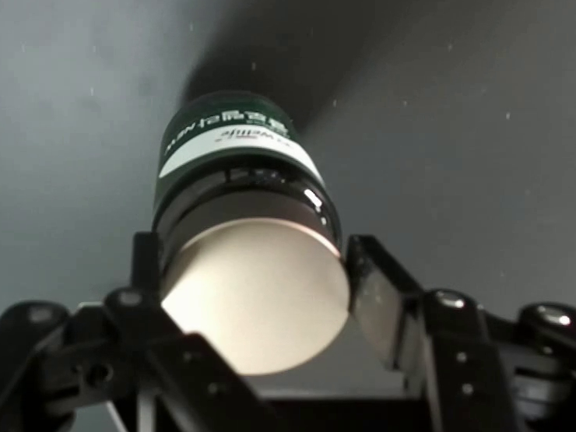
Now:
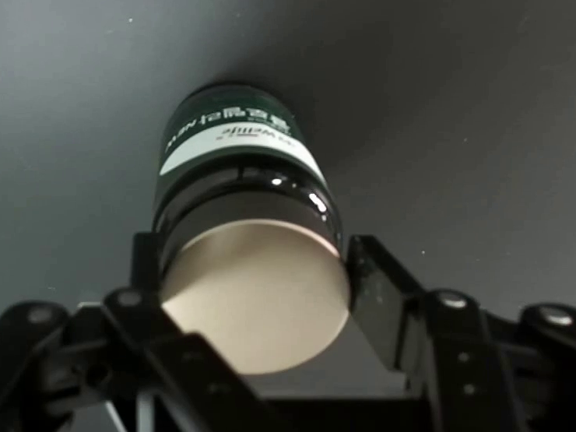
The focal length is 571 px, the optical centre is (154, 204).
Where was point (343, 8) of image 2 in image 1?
[389, 206]
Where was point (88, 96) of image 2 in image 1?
hidden
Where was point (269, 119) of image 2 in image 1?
moved
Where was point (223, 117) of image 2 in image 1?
moved
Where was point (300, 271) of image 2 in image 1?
moved
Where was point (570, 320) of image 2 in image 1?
on the gripper
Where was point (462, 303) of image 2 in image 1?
on the gripper
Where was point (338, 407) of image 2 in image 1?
on the gripper
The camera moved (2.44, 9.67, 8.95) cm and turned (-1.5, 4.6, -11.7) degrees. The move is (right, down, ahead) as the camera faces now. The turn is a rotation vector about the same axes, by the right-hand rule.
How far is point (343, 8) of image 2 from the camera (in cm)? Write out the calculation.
In image 1: (389, 206)
Lens distortion: small
Corrected for the turn = (389, 206) rotated by (1.5, -4.6, 11.7) degrees = (334, 233)
Disparity in y = 233 − 8 = 225 px
Pixels from centre = 233 − 204 = 29 px
Depth = (focal length × move down − pixels from centre × move ahead) ÷ disparity = (571 × 9.67 − 29 × 8.95) ÷ 225 = (5521.57 − 259.55) ÷ 225 = 5262.02 ÷ 225 = 23.4 cm
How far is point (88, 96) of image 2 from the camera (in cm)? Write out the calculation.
In image 1: hidden, so can't triangulate
Depth ≈ 26.3 cm
